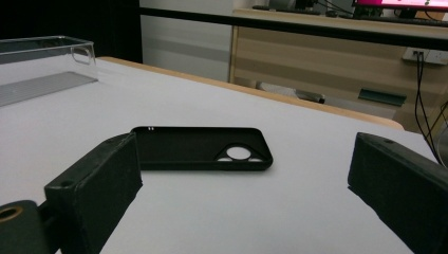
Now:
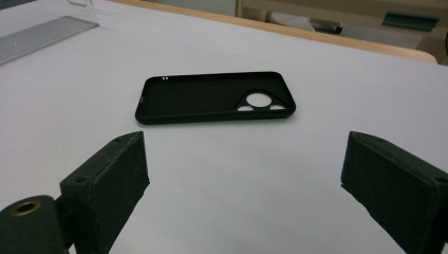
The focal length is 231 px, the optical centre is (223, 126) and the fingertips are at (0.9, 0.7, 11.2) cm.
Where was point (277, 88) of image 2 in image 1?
[256, 143]
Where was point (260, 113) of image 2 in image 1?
[239, 164]
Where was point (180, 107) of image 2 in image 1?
[161, 155]
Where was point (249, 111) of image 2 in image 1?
[229, 162]
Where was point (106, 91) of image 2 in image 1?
[91, 137]
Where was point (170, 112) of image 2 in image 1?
[151, 159]
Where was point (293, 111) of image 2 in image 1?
[270, 164]
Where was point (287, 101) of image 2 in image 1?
[265, 154]
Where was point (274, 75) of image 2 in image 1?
[254, 131]
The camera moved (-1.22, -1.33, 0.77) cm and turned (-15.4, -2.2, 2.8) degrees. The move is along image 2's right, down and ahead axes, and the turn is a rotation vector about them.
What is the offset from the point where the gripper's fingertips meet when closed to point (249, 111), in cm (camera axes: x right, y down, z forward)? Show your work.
In image 1: (229, 162)
Lens distortion: small
Without the rotation = (229, 162) rotated by (15.4, 2.2, -2.8) degrees = (238, 99)
Shift in y = 99 − 111 = -12 px
Pixels from centre = 99 − 126 = -27 px
Depth = (focal length × move down − pixels from centre × move ahead) ÷ shift = (231 × (-1.33) − (-27) × 0.77) ÷ (-12) = (-307.23 − (-20.79)) ÷ (-12) = -286.44 ÷ (-12) = 23.9 cm
Right of the camera = (x − centre x) × depth ÷ focal length = (249 − 223) × 23.9 ÷ 231 = 2.7 cm
Down from the camera = (y − centre y) × depth ÷ focal length = (111 − 126) × 23.9 ÷ 231 = -1.6 cm
Offset = (right, down, depth) − fingertips = (2.7, -1.6, 23.9) − (0.9, 0.7, 11.2) = (1.8, -2.3, 12.7) cm
Between the fingers? no
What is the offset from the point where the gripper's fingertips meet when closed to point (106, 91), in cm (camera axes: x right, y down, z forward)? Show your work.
In image 1: (91, 137)
Lens distortion: small
Without the rotation = (91, 137) rotated by (15.4, 2.2, -2.8) degrees = (99, 81)
Shift in y = 81 − 91 = -10 px
Pixels from centre = 81 − 126 = -45 px
Depth = (focal length × move down − pixels from centre × move ahead) ÷ shift = (231 × (-1.33) − (-45) × 0.77) ÷ (-10) = (-307.23 − (-34.65)) ÷ (-10) = -272.58 ÷ (-10) = 27.3 cm
Right of the camera = (x − centre x) × depth ÷ focal length = (106 − 223) × 27.3 ÷ 231 = -13.8 cm
Down from the camera = (y − centre y) × depth ÷ focal length = (91 − 126) × 27.3 ÷ 231 = -4.1 cm
Offset = (right, down, depth) − fingertips = (-13.8, -4.1, 27.3) − (0.9, 0.7, 11.2) = (-14.7, -4.8, 16.1) cm
Between the fingers? no
